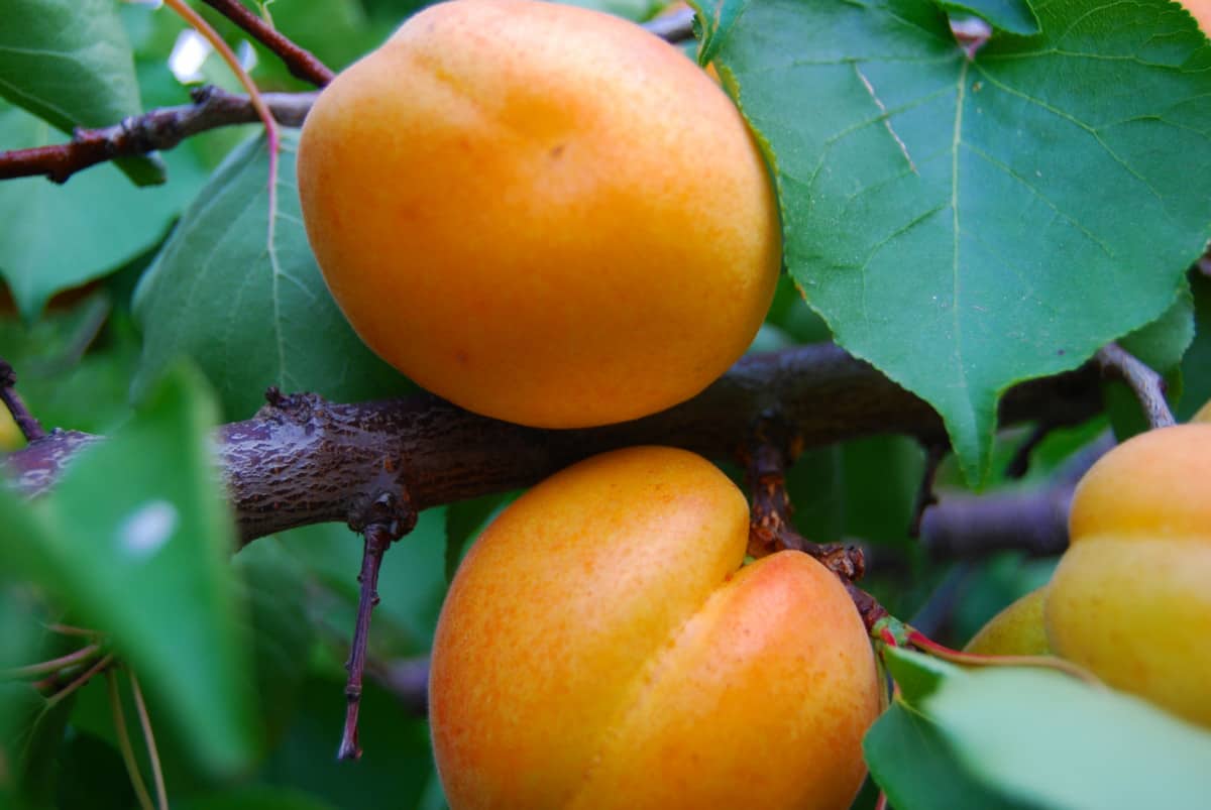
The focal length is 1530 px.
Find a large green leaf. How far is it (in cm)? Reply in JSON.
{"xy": [253, 296], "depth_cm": 19.2}
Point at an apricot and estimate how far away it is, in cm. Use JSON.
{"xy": [644, 654], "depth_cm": 15.2}
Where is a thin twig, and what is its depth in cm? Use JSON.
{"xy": [361, 634], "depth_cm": 16.2}
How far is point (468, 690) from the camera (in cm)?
15.6
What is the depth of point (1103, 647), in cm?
14.6
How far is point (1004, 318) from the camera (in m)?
0.16
